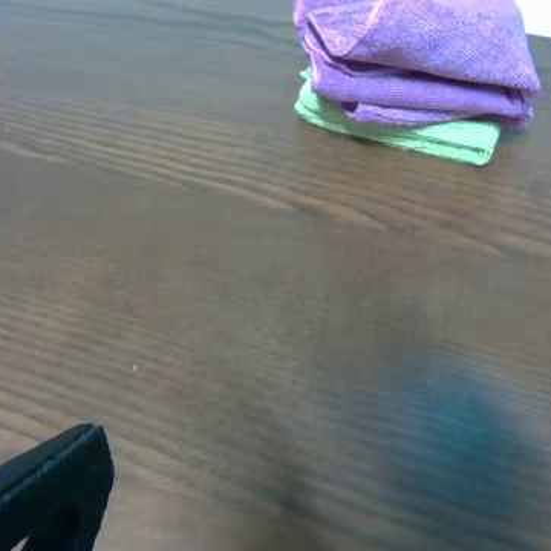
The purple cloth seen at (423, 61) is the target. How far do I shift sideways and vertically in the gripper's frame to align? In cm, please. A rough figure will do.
6 cm right / 6 cm up
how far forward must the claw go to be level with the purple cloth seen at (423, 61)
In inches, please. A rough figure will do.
10 in
